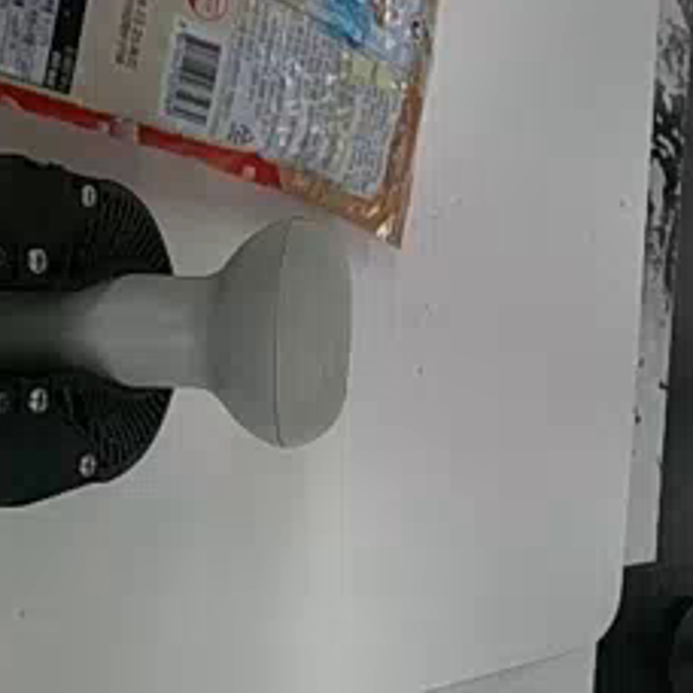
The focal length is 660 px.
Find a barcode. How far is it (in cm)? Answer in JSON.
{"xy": [193, 89], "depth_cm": 24.9}
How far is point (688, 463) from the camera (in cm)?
201.6
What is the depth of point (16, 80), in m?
0.22
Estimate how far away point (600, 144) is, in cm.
47.5
